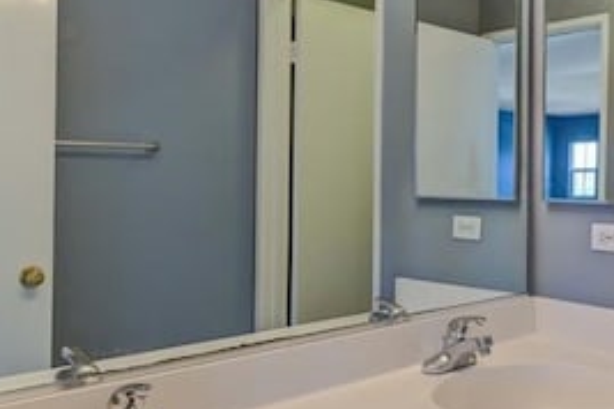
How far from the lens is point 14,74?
45.6 inches

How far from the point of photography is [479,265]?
5.52 feet

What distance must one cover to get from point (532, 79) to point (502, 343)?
0.74 metres

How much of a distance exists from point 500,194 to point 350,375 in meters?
0.68

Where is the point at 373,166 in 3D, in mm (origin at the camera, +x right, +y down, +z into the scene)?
(173, -93, 1569)

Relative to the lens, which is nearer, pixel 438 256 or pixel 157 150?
pixel 157 150

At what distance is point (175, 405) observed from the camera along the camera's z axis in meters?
1.15

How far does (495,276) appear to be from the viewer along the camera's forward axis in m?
1.69

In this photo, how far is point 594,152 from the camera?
1590mm

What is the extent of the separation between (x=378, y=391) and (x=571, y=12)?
1095 millimetres

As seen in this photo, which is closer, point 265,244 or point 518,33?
point 265,244

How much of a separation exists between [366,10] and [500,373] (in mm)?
921

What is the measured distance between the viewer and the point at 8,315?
3.73 feet

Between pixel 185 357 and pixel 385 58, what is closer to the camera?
pixel 185 357

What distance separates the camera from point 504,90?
67.4 inches

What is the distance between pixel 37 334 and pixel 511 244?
3.74ft

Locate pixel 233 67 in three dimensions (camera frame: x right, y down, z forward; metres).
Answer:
(-0.13, -0.28, 1.36)

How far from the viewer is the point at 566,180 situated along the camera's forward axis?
1.63 m

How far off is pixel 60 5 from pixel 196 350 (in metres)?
0.64

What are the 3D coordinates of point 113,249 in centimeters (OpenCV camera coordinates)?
(-33, 8, 125)

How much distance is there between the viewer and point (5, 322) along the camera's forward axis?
1133 millimetres
